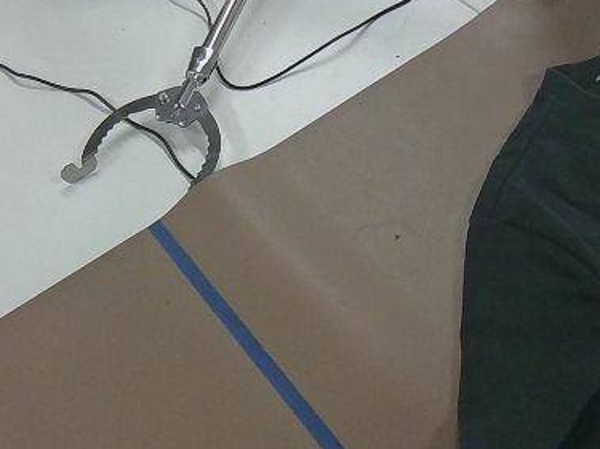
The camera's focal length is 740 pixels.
How far is pixel (188, 119) from me, looking through this camera? Roughly is fine. -> 67 cm
35 cm — is pixel (456, 197) closer than that to the camera? (yes/no) -> No
What's the camera depth reading for pixel (47, 315)? Roughly is fine. -> 48 cm
What margin of depth does pixel (596, 95) have over pixel (76, 446)? Roughly is fine. -> 10 cm
How far away does pixel (268, 342) sit from the point where this was shot? Roughly is fine. -> 46 cm
Compute the depth of pixel (586, 350) in camera coordinates. Roughly is fine. -> 43 cm
Checking: how far is pixel (268, 342) from pixel (188, 119)? Roughly is fine. -> 29 cm
